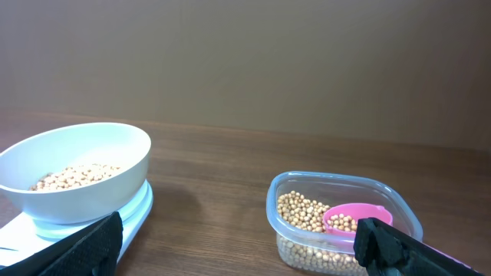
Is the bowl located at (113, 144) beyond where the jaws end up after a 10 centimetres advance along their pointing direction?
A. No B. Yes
B
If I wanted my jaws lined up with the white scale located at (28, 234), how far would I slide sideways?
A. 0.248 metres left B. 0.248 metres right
A
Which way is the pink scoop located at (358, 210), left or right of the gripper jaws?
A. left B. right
B
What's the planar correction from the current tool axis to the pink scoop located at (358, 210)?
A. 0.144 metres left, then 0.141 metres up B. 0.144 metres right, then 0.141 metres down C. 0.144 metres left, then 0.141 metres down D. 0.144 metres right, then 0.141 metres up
B
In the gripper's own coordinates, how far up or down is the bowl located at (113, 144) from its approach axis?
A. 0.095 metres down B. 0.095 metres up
A
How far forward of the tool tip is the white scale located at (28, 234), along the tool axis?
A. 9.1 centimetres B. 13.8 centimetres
B
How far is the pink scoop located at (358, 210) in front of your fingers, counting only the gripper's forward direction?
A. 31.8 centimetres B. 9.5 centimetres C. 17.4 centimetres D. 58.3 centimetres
C
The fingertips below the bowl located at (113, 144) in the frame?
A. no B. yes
B
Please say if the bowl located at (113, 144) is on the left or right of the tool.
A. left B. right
A
